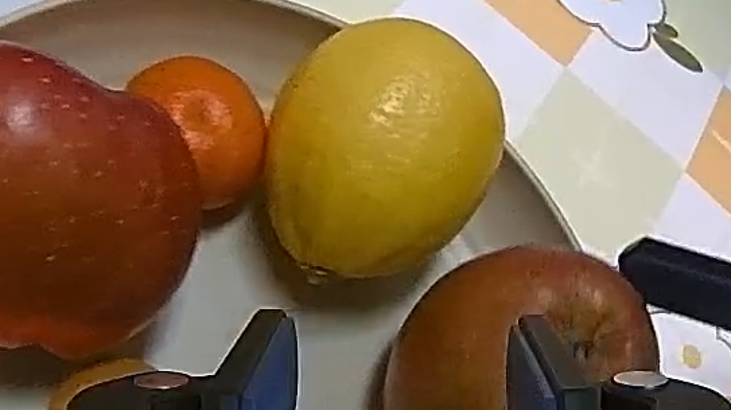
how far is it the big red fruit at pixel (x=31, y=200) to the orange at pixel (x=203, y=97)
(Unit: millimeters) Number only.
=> 67
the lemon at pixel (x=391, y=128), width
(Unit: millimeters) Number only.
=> 54
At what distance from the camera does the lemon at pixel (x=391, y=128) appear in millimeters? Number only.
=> 218
